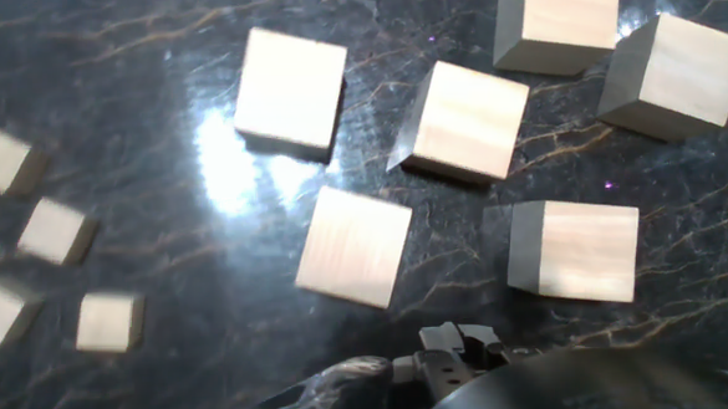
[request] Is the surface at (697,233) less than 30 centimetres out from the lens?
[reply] No
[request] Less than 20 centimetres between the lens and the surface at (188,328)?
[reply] No
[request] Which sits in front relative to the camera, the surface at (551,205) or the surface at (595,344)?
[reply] The surface at (551,205)
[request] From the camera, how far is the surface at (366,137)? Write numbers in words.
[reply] Forty centimetres
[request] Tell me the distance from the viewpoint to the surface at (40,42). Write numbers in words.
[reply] Thirty-eight centimetres
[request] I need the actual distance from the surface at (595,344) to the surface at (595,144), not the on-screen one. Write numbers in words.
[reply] Fifteen centimetres
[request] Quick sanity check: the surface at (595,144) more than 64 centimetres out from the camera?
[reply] No
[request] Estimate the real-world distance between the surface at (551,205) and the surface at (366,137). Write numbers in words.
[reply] Thirteen centimetres
